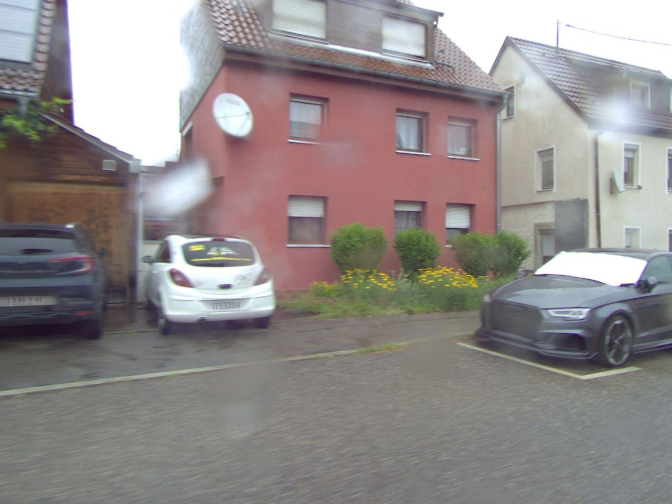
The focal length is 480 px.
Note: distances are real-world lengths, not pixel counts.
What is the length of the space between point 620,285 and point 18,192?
34.7 feet

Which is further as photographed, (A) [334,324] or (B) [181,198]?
(B) [181,198]

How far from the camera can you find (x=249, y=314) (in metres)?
7.07

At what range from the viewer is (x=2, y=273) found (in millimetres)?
5643

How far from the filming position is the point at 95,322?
6107 millimetres

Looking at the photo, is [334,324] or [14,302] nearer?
[14,302]

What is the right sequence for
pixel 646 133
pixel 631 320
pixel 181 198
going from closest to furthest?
1. pixel 631 320
2. pixel 181 198
3. pixel 646 133

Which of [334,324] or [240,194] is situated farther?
[240,194]

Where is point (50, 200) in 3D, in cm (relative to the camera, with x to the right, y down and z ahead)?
(-584, -101, 957)

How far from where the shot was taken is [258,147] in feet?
36.5

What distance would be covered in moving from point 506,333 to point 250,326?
12.1ft

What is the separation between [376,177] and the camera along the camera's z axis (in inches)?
491

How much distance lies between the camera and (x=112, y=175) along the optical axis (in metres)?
9.88

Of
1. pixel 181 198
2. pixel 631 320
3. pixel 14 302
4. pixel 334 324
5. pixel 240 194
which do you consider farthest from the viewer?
pixel 181 198

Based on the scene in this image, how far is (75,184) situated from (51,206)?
24.4 inches

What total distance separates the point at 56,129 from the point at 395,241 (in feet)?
25.2

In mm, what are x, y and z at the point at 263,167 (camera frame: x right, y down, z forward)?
(-1716, -1902, 11159)

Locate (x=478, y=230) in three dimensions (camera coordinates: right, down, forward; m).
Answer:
(3.75, -0.56, 12.77)

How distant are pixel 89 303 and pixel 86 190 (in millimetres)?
4592

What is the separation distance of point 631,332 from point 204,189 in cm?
970

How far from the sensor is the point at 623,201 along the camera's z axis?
1674 centimetres

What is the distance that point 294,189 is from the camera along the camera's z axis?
37.7ft

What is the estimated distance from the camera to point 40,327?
5.89 meters
